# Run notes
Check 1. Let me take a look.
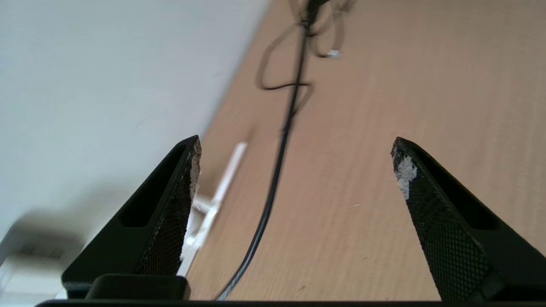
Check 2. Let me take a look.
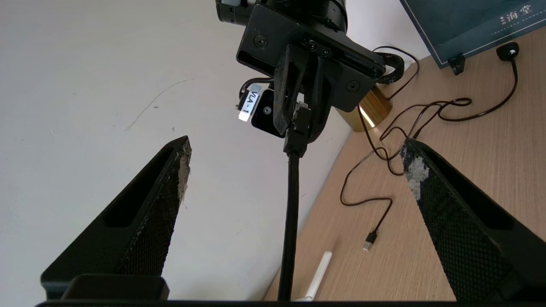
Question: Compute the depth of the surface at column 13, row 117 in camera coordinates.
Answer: 36.3 centimeters

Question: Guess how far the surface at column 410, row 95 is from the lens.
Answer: 66.2 centimeters

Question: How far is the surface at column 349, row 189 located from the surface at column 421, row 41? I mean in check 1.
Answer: 23.2 centimeters

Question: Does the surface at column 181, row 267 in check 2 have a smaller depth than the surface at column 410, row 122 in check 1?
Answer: nope

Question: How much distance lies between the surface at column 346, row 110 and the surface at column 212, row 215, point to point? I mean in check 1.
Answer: 26.0 centimeters

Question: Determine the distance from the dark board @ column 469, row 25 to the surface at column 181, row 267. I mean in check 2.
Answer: 72.0 centimeters

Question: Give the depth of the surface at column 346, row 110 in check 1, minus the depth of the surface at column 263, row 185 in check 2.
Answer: -16.3 centimeters

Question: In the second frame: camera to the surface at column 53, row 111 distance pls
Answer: 38.8 centimeters

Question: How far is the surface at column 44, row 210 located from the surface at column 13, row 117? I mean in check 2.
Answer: 12.9 centimeters

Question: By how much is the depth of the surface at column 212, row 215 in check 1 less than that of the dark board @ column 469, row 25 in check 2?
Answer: 12.6 centimeters

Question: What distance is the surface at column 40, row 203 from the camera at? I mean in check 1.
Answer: 34.9 centimeters

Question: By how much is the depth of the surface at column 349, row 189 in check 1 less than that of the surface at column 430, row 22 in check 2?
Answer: 24.1 centimeters

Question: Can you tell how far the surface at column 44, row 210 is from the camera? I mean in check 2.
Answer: 36.0 centimeters

